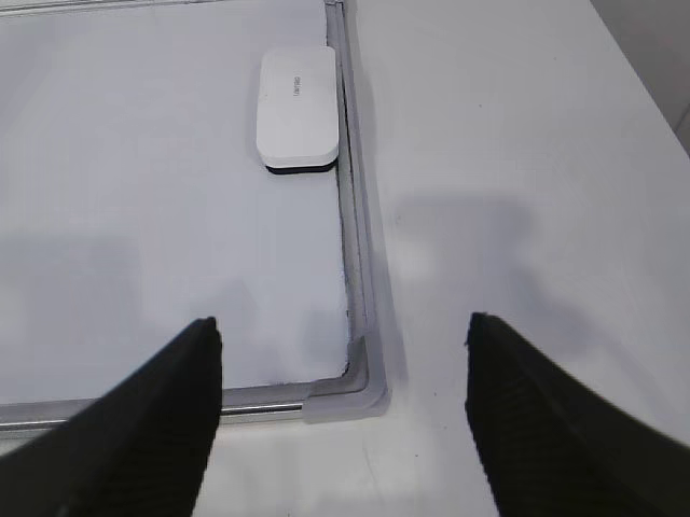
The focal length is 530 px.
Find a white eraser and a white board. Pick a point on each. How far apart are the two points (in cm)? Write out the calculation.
White eraser: at (298, 135), depth ≈ 38.8 cm
White board: at (147, 223), depth ≈ 37.9 cm
Offset across the image ≈ 12.5 cm
Depth offset = 38.8 - 37.9 = 0.9 cm
Straight-line distance = √(offset across the image² + depth offset²) = √(12.5² + 0.9²) = 12.5 cm
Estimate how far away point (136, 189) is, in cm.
39.9
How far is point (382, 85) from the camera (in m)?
0.47
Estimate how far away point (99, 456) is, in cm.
6.9
